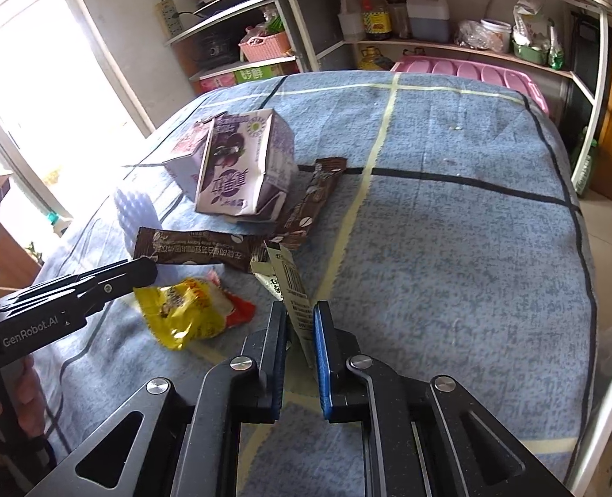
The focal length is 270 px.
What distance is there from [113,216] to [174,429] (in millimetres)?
299

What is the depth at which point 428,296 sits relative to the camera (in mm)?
124

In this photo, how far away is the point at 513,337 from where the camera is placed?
9.7cm

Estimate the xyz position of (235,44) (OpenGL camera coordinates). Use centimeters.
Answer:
(-32.0, 94.4, -97.3)

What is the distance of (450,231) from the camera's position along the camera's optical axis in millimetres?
142

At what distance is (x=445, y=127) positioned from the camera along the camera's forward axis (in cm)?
19.9

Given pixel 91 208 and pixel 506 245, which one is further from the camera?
pixel 91 208

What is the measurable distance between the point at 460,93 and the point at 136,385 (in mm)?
391

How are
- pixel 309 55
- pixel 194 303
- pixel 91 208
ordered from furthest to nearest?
pixel 309 55, pixel 91 208, pixel 194 303

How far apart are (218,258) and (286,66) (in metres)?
1.09

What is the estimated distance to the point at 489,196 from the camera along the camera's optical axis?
14.7 centimetres

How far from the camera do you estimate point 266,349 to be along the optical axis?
8.7cm

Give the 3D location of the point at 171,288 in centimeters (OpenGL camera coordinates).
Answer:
(-7.4, -2.2, -13.6)

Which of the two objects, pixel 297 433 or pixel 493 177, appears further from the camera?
pixel 493 177

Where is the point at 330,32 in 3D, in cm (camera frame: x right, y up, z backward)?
(11.0, 87.1, -84.7)

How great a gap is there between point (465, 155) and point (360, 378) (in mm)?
181

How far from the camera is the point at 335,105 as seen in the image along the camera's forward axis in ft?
0.88

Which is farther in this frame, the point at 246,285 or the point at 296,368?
the point at 246,285

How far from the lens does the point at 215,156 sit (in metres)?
0.17

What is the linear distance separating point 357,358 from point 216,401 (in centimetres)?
4.5

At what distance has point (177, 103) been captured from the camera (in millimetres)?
1156

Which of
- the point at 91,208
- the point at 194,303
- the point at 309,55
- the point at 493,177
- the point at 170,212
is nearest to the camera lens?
the point at 194,303

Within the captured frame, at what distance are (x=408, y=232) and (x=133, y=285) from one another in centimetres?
16.6
